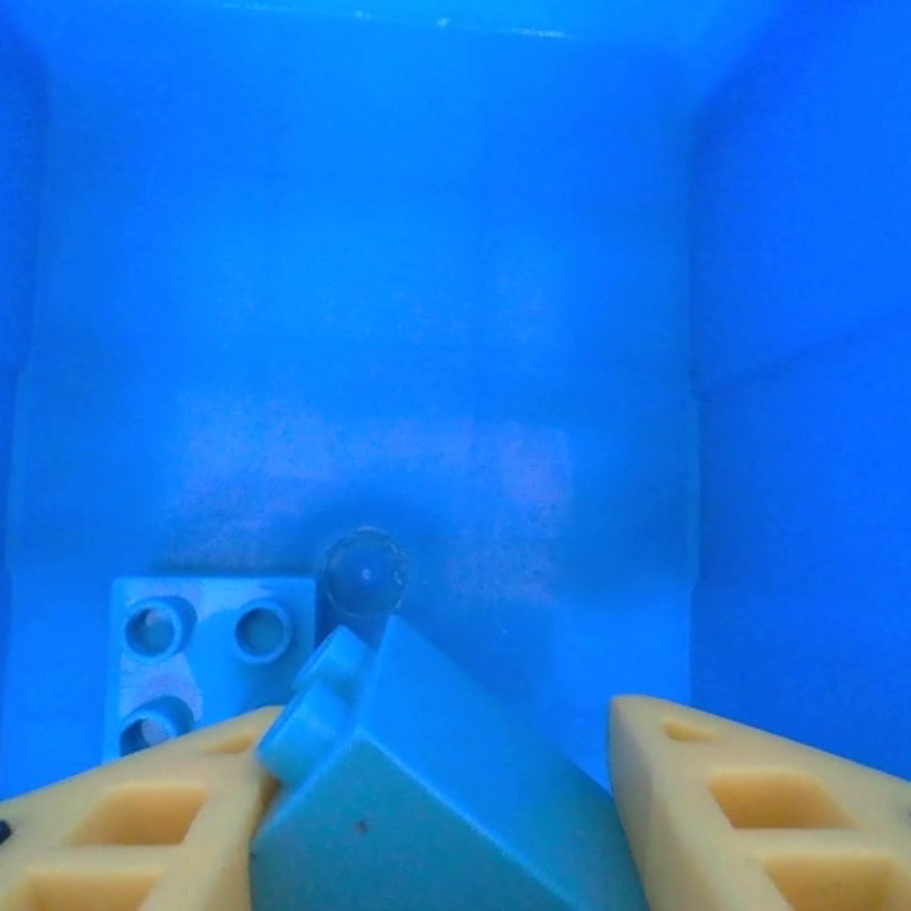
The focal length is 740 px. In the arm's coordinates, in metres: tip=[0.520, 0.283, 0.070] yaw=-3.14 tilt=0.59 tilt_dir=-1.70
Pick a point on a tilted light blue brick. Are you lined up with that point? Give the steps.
Tilted light blue brick: at (446, 807)
Going straight down, the gripper lands at: (457, 736)
Offset right in the picture ~ -0.004 m
Offset up in the picture ~ 0.001 m
Picture right, in the arm's axes = (cos(yaw), sin(yaw)) = (cos(-3.14), sin(-3.14)) = (-1.000, -0.002)
Picture up, in the arm's axes = (-sin(yaw), cos(yaw)) = (0.002, -1.000)
Move = offset right * picture right + offset up * picture up = -0.004 * (-1.000, -0.002) + 0.001 * (0.002, -1.000) = (0.004, -0.001) m
New position = tip + move = (0.520, 0.283) + (0.004, -0.001) = (0.524, 0.282) m
Length of the move = sqrt(0.004**2 + (-0.001)**2) = 0.004 m
Lined up (within 0.02 m)? 0.004 < 0.02, so yes
